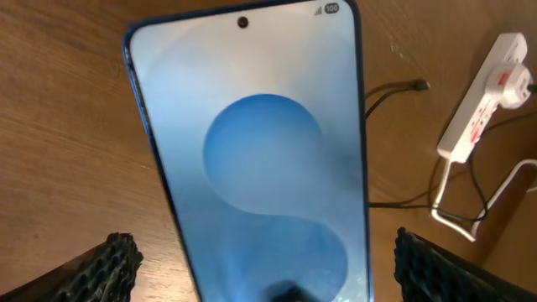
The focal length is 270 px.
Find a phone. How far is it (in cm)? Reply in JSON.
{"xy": [245, 70], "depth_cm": 8.9}
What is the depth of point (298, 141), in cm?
9.9
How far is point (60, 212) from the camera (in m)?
0.209
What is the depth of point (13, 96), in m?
0.176
